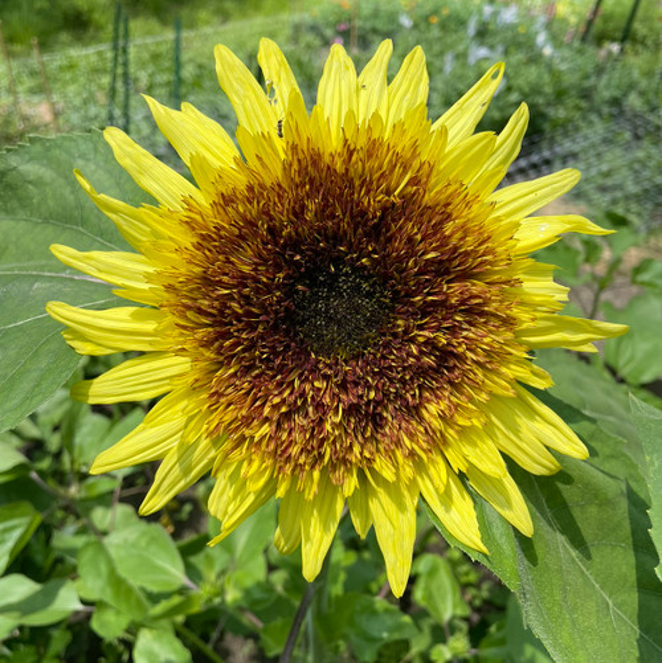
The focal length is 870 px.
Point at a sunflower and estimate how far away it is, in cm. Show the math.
Position in the image: (334, 306)
Endpoints: (147, 99), (528, 532)
Apparent span = √((528 - 147)² + (532 - 99)²) = 577 px
Real span ≈ 14.9 cm
Depth = focal length · real span / apparent span = 870 · 14.9 / 577 = 22.5 cm
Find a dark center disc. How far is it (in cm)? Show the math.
Position in the image: (338, 309)
Endpoints: (291, 319), (388, 298)
Apparent span = √((388 - 291)² + (319 - 298)²) = 99 px
Real span ≈ 2.7 cm
Depth = focal length · real span / apparent span = 870 · 2.7 / 99 = 23.7 cm
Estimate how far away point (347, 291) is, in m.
0.234
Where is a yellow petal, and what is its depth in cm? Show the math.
Position in the image: (393, 526)
Endpoints: (389, 482), (401, 594)
Apparent span = √((401 - 389)² + (594 - 482)²) = 113 px
Real span ≈ 2.9 cm
Depth = focal length · real span / apparent span = 870 · 2.9 / 113 = 22.3 cm
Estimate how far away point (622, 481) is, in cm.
22.8
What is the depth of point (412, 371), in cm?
23.0
